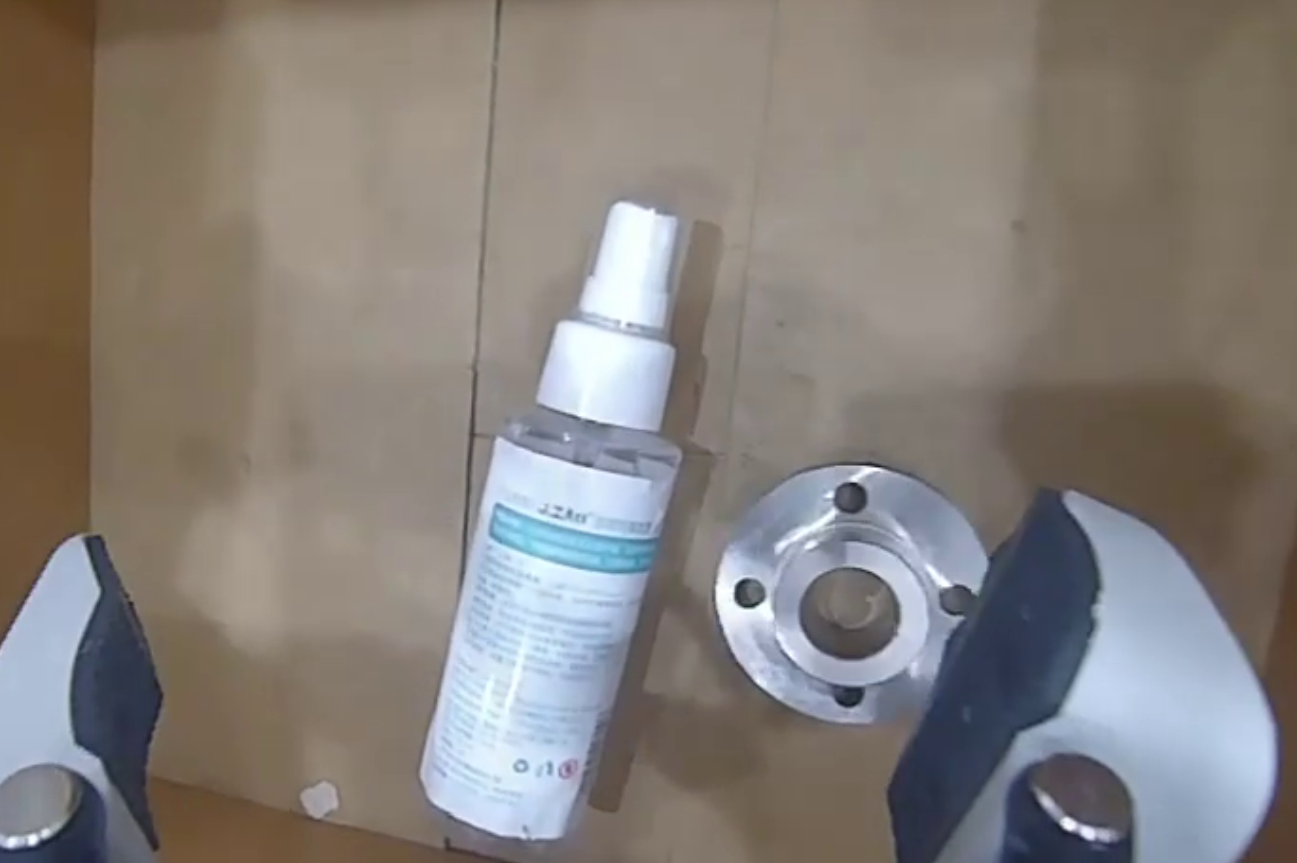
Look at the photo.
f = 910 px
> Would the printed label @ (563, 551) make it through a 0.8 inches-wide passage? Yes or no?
no
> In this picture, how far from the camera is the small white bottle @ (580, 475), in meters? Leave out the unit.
0.176
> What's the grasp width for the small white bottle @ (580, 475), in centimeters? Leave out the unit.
3.7
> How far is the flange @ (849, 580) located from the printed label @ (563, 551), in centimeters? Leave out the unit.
5.6
